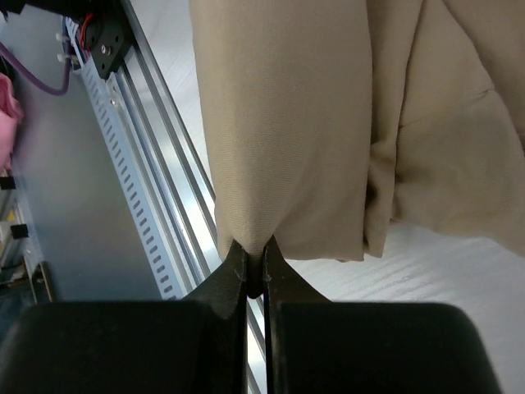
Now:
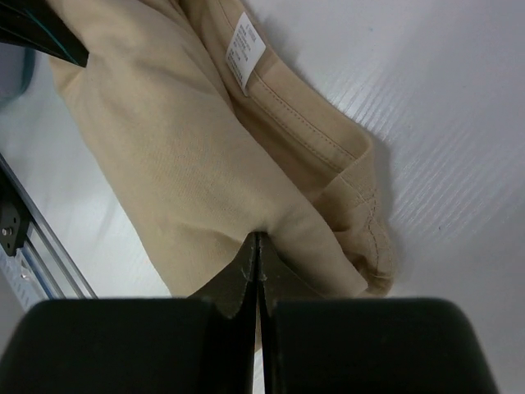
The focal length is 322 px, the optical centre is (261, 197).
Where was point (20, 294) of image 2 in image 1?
[103, 121]
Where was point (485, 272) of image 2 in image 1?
out of view
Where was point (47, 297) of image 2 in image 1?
[133, 130]
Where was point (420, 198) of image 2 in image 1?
out of view
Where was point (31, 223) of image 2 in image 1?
[132, 48]
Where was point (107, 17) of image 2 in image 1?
out of view
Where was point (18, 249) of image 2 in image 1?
[112, 73]
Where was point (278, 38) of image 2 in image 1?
out of view
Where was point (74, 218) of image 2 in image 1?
[187, 50]
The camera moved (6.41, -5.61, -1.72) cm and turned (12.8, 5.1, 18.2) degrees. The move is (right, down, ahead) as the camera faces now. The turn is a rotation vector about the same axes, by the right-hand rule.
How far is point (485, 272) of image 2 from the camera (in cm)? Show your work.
Match in image 1: out of view, so can't triangulate
Estimated depth ~ 13.5 cm
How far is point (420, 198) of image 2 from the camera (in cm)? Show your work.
Match in image 1: out of view, so can't triangulate
Estimated depth ~ 14.5 cm
